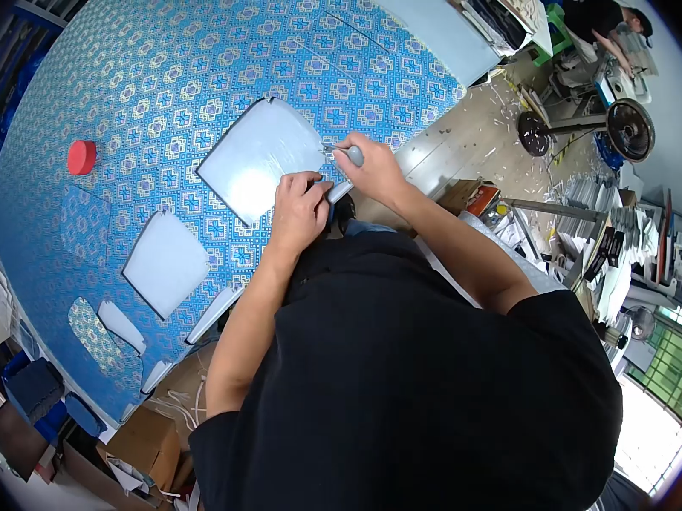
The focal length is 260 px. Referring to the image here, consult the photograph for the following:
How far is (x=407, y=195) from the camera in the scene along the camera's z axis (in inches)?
15.19

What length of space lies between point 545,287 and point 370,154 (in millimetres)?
814

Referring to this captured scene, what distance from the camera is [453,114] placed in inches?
51.68

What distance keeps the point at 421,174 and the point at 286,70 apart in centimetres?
117.0

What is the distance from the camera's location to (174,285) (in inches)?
18.62

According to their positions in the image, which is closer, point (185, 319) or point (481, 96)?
point (185, 319)

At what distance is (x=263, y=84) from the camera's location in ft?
1.31

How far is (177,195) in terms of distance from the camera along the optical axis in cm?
43.0

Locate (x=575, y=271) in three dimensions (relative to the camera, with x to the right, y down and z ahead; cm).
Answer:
(90.4, 6.4, 70.1)

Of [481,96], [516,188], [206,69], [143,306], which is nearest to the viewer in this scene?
[206,69]

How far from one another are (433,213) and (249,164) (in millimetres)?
333

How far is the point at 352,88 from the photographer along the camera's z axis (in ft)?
1.40

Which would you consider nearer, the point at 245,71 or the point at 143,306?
the point at 245,71

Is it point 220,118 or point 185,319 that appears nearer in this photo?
point 220,118

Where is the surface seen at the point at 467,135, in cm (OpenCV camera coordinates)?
(78.7, -73.5, 135.4)

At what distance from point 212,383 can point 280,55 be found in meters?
0.57

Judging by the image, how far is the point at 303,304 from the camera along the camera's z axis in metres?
0.33

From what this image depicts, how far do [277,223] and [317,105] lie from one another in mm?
232

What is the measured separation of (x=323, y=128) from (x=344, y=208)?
85.6cm

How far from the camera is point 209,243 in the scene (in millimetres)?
462

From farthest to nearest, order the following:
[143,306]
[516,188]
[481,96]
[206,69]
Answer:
[516,188]
[481,96]
[143,306]
[206,69]

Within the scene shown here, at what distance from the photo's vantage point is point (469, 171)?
1.40m

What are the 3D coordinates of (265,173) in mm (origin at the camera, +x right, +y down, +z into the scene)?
(-138, -150, 452)
